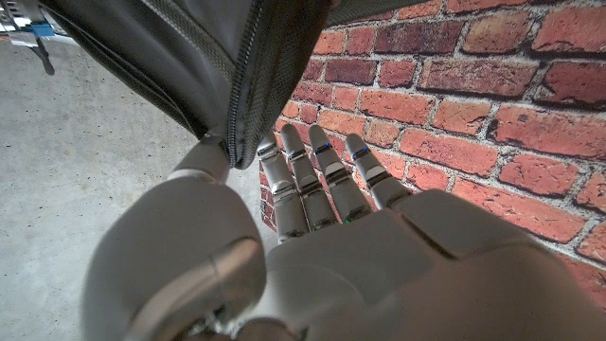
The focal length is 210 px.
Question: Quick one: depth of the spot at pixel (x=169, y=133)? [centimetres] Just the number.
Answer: 85.9

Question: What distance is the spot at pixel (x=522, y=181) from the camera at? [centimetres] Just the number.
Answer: 39.2

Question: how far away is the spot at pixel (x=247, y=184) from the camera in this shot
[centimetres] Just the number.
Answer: 114.3

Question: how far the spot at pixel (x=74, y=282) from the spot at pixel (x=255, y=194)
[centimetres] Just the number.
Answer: 76.8

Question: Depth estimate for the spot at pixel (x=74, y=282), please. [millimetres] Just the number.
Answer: 796

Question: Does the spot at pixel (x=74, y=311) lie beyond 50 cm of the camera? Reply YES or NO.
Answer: YES

